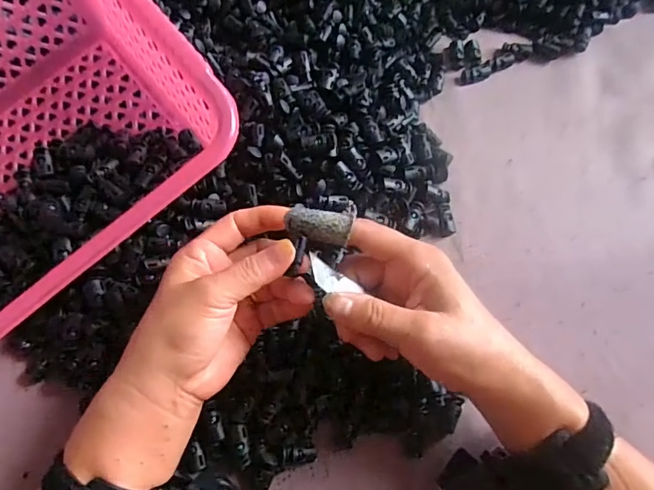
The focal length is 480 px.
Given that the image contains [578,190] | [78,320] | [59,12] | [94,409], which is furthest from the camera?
[578,190]

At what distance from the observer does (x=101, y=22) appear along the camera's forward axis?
1.270 feet

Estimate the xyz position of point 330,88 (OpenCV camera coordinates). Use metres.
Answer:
(0.002, -0.133, 0.411)

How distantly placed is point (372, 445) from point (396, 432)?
0.77 inches

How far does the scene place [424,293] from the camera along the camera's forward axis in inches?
11.07

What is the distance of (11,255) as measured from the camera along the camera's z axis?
0.347 m

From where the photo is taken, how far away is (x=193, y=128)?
0.376 meters

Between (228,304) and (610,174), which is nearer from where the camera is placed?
(228,304)

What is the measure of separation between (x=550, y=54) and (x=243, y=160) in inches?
13.20

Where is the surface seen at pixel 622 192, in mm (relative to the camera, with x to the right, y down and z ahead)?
(263, -46, 445)

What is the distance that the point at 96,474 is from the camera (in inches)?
9.84

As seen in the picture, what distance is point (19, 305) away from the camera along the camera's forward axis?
0.921 feet

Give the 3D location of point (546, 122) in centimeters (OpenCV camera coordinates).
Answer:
(21.0, -11.8, 47.5)

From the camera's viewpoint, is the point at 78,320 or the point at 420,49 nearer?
the point at 78,320

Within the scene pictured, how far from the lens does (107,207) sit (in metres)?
0.338

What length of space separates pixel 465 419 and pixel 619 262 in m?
0.196

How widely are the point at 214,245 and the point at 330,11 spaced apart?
0.858 ft

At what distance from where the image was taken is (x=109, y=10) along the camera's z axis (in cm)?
37.7

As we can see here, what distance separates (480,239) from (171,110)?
10.96 inches

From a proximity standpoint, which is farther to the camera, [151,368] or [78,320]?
[78,320]

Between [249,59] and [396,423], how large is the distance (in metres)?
0.320

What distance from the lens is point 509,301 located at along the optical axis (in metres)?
0.392

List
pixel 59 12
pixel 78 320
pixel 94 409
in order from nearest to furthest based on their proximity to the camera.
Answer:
pixel 94 409
pixel 78 320
pixel 59 12
